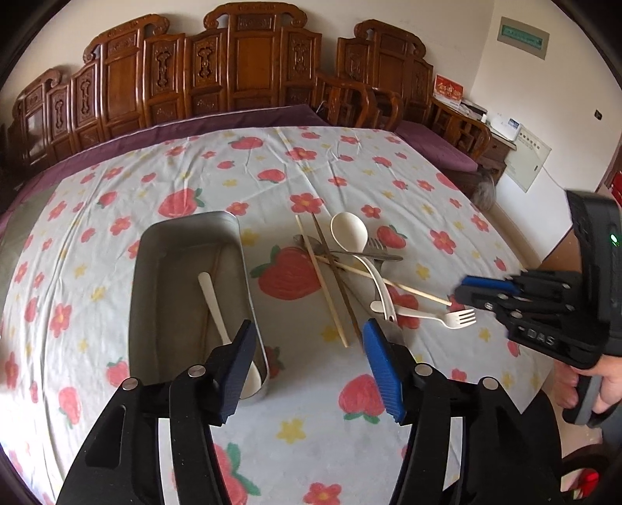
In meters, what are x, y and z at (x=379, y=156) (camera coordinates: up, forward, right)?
(0.272, 0.541, 0.173)

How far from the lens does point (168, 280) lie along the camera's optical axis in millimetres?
257

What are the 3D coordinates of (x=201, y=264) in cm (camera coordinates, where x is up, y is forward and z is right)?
(0.0, 27.8, -13.6)

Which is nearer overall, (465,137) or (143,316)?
(143,316)

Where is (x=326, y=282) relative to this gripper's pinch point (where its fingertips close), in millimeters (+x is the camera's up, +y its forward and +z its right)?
(12, 158, 20)

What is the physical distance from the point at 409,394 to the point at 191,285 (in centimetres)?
25.9

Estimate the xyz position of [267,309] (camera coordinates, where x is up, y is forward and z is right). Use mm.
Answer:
(-50, 256, -47)

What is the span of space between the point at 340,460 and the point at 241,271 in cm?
23.7

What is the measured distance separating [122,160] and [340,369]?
67.4 centimetres

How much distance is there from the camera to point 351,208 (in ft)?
1.261

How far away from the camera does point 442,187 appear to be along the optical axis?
1.641ft

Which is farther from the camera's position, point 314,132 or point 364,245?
point 314,132

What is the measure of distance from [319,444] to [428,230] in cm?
36.7

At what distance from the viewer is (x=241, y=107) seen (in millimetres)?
986

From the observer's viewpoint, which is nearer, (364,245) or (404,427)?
(404,427)

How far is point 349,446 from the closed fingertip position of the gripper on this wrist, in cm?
14.8

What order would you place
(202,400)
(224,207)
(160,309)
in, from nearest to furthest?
(202,400)
(160,309)
(224,207)

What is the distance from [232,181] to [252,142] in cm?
17.8

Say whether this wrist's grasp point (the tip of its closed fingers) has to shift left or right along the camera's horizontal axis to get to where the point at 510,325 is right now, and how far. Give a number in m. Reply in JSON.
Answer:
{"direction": "right", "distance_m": 0.137}

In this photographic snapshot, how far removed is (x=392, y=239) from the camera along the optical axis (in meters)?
0.351

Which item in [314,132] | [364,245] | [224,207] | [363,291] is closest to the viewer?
[363,291]

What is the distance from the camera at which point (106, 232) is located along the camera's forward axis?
289mm

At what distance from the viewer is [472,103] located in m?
1.194

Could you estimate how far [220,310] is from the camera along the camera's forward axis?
0.808 feet

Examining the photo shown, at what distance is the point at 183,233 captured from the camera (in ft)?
0.877

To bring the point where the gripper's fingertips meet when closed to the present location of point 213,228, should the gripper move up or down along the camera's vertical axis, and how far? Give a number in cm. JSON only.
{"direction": "up", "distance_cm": 8.0}

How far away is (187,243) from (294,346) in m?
0.187
